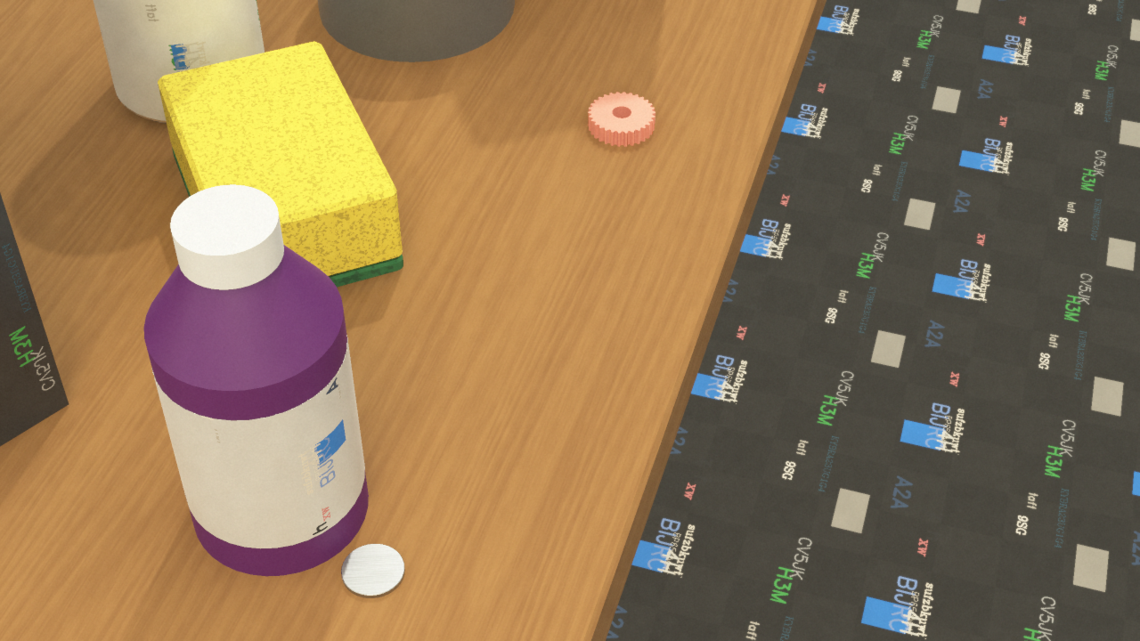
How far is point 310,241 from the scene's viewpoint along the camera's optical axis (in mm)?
593

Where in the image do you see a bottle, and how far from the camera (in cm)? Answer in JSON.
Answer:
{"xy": [256, 389], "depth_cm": 45.7}

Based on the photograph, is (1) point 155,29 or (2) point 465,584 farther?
(1) point 155,29

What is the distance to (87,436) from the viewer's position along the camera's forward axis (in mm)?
561

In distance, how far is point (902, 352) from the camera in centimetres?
152.3

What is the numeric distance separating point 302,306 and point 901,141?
4.502ft

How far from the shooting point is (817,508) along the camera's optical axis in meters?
1.389

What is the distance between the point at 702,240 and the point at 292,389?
0.223m

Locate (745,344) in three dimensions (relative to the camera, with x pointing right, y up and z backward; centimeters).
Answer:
(16.7, -2.3, -152.9)

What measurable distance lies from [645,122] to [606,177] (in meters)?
0.033

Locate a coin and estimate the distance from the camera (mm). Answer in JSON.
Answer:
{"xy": [372, 571], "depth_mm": 518}

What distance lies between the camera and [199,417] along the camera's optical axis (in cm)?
46.7

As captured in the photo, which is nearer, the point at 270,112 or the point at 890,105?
the point at 270,112

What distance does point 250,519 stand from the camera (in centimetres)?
49.8

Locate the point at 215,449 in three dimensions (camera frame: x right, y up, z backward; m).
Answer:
(-0.105, -0.038, -0.476)

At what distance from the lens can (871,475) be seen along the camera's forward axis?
141.5 cm

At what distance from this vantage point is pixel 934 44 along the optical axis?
187.6 centimetres

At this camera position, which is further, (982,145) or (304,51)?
(982,145)

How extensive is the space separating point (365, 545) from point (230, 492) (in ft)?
0.183
